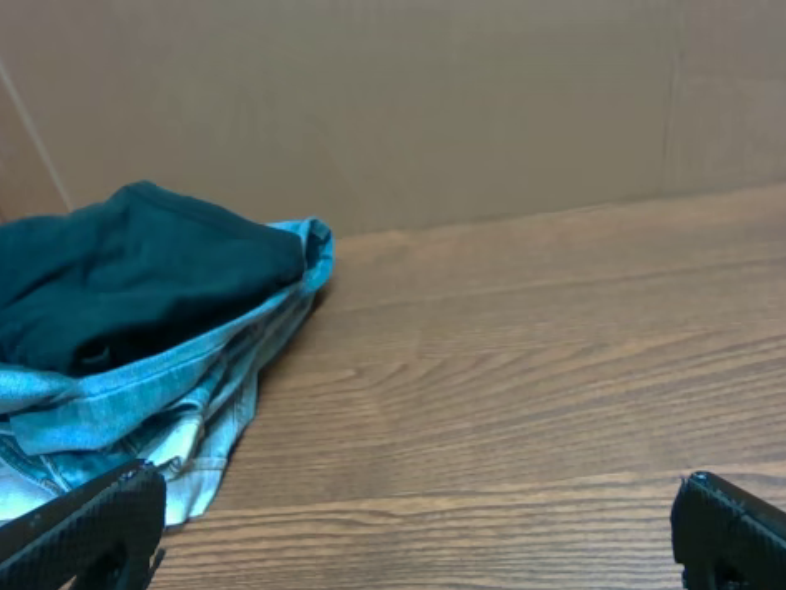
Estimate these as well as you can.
Lateral shift needed to align the end effector with the cloth at pixel x=173, y=404? Use m. Answer: 0.140 m left
Moving forward 0.1 m along where it's aimed, does the hand stay short of the black garment at pixel x=77, y=291? Answer: Yes
how far left or right do the fingers have to go to be in line with the black garment at pixel x=77, y=291
Use m. Answer: 0.201 m left
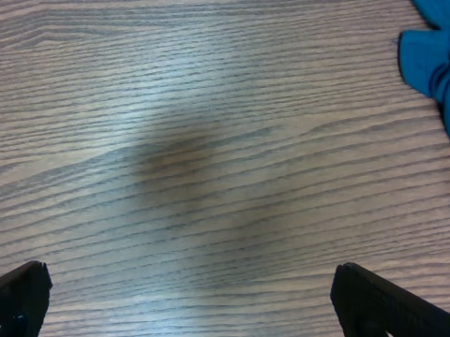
Lateral shift needed to align the end effector with the blue garment at pixel x=446, y=54? Use m. Answer: 0.175 m right
Moving forward 0.3 m along where it's aimed, does the hand stay short of the blue garment at pixel x=446, y=54? Answer: No
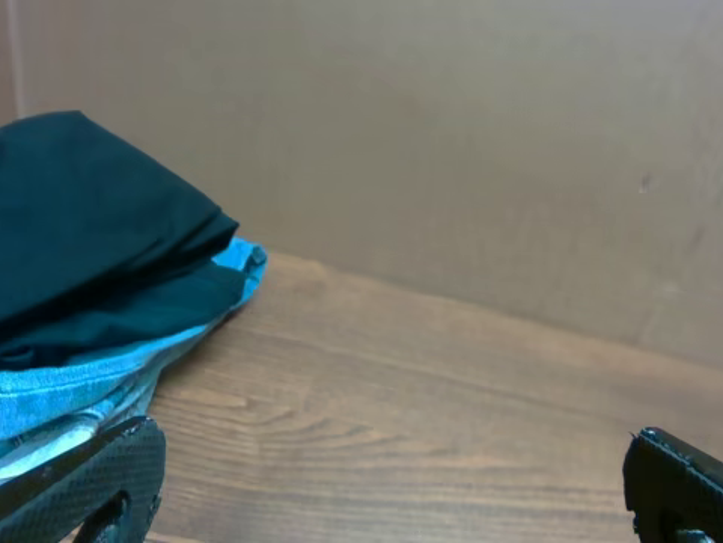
Lateral shift needed to align the end effector with the cloth at pixel x=8, y=401? Use m. Answer: 0.207 m left
Moving forward 0.4 m along where it's aimed, does the hand stay short of the black garment at pixel x=64, y=225? Answer: No
